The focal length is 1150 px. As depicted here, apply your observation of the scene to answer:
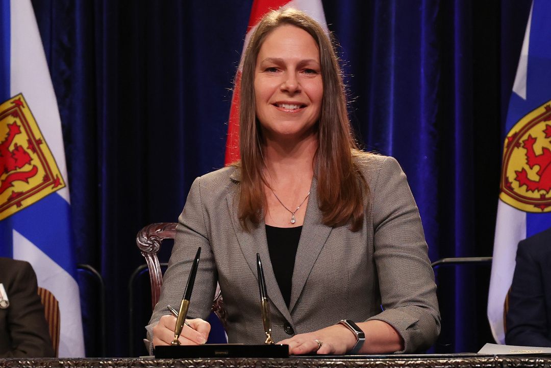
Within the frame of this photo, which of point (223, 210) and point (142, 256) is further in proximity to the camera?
point (142, 256)

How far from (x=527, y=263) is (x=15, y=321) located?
204 centimetres

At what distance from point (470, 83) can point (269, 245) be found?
290 centimetres

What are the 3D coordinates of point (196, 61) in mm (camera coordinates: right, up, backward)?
(-433, 670, -6293)

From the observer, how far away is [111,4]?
6020 millimetres

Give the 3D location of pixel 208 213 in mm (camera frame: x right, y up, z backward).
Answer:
(-188, -82, -3227)

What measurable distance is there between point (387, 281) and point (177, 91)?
141 inches

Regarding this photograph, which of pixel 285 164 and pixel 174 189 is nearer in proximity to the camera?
pixel 285 164

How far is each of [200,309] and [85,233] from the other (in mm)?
3033

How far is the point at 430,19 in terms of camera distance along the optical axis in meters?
5.82

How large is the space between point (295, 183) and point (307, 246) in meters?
0.39

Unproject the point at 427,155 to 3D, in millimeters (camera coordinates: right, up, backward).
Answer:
(760, 144, -5754)

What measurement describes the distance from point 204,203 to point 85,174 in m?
2.85

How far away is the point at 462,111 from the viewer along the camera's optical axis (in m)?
5.69

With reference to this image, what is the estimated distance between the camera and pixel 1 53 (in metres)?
5.45

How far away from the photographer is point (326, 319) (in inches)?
113

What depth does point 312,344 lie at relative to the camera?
6.99ft

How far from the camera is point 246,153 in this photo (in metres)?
3.32

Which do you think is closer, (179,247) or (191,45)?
(179,247)

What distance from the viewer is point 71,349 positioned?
5277 millimetres

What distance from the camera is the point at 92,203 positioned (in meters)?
6.05
